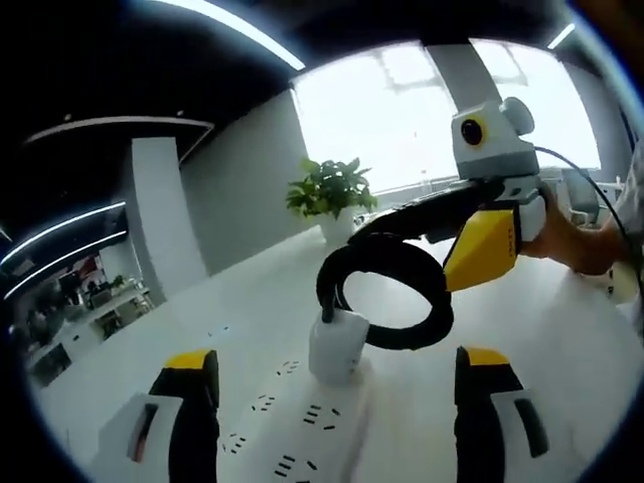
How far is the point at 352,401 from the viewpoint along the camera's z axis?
127 millimetres

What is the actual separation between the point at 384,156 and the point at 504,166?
212.5 centimetres

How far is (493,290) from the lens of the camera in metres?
0.227

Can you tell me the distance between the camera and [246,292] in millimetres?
523

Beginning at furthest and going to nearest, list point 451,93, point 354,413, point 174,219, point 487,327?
1. point 174,219
2. point 451,93
3. point 487,327
4. point 354,413

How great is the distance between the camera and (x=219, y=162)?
264.7 centimetres

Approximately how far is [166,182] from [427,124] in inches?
125.66

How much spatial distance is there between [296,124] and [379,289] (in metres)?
2.434

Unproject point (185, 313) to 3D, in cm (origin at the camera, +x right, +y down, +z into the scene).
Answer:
(-40.4, 16.7, 47.0)

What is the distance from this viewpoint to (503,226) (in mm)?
79

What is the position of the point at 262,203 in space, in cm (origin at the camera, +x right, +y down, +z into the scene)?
(-90.6, -63.9, 260.9)

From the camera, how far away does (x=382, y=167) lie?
6.657ft

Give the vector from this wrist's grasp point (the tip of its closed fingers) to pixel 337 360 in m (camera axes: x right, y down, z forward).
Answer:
(0.006, 0.023, 0.008)

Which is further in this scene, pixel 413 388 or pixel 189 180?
pixel 189 180

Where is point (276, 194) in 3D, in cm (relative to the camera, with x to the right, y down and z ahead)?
(-69.0, -72.1, 250.4)

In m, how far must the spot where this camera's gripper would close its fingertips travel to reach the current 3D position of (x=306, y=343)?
0.145

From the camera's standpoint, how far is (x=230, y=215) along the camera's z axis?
9.330 ft

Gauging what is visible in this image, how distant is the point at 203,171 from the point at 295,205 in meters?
2.912

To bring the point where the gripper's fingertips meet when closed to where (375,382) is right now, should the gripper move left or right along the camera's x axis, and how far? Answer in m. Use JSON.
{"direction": "right", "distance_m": 0.042}

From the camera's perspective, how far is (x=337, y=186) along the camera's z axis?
0.783 metres

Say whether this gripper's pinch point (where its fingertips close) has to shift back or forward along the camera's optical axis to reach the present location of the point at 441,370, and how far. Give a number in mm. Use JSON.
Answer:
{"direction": "forward", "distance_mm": 24}

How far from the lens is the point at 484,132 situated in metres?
0.119

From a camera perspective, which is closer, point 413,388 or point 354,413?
point 354,413

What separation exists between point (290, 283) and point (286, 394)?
381 mm

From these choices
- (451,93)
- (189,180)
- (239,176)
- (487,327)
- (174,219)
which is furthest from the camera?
(189,180)

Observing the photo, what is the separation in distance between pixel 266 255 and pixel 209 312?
58.8cm

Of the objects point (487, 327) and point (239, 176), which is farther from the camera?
point (239, 176)
